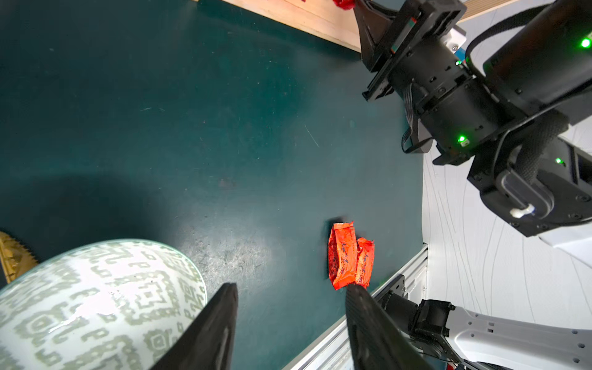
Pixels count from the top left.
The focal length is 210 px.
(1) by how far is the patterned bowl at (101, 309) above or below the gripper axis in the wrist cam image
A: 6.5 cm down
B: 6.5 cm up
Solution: A
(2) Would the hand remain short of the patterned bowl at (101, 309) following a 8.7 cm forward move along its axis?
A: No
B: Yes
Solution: A
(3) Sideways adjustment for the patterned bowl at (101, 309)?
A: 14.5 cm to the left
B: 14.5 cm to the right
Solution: A
